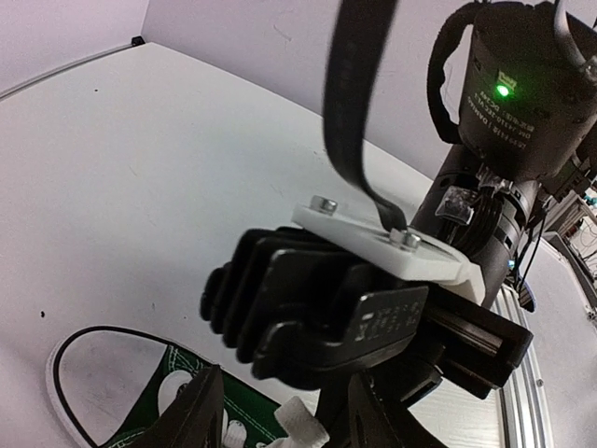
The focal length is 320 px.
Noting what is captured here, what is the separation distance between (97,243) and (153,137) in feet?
0.545

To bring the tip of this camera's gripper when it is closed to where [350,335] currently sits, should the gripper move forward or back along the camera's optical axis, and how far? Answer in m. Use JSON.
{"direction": "back", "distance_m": 0.040}

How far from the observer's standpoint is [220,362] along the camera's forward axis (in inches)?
7.96

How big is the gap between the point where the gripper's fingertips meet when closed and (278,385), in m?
0.132

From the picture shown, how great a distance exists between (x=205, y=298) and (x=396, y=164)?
1.897 feet

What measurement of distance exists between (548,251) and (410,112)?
1.895 feet

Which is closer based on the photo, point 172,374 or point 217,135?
point 172,374

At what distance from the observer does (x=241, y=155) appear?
0.389 metres

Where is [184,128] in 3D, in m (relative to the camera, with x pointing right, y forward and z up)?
(-0.136, 0.380, 0.115)

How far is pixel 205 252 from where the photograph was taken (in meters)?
0.264

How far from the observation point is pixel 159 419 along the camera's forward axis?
0.061 meters

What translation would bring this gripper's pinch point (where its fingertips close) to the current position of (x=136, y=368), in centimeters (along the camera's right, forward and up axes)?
(-8.2, 4.8, -2.7)

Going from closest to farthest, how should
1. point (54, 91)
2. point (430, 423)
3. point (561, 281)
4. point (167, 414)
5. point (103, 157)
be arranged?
point (167, 414) < point (430, 423) < point (103, 157) < point (54, 91) < point (561, 281)

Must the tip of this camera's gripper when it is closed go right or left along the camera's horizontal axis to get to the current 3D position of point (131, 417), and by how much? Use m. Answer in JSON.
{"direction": "left", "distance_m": 0.077}

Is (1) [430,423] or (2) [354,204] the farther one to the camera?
(2) [354,204]

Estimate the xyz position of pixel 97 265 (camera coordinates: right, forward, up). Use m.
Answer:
(-0.147, 0.209, -0.036)

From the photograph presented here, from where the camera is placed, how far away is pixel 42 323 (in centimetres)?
16.0

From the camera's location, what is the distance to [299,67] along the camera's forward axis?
57.0cm

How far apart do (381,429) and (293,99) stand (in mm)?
618

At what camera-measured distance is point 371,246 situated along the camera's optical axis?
0.062 metres

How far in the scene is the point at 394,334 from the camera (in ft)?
0.225

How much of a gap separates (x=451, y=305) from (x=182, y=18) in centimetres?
69.2

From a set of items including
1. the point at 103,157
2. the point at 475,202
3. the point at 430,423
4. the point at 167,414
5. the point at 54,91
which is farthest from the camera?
the point at 54,91

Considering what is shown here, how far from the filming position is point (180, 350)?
0.167 m

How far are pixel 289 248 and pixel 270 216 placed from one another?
27.7cm

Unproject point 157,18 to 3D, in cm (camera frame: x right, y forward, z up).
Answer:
(-28.9, 55.3, 43.2)

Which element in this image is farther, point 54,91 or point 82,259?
point 54,91
